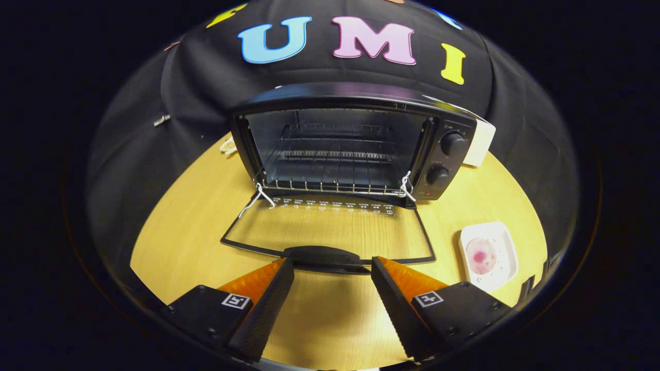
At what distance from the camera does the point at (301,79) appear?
The point at (301,79) sits about 53.9cm away.
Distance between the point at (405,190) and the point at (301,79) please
66.0cm or so.
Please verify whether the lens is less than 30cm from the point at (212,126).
No
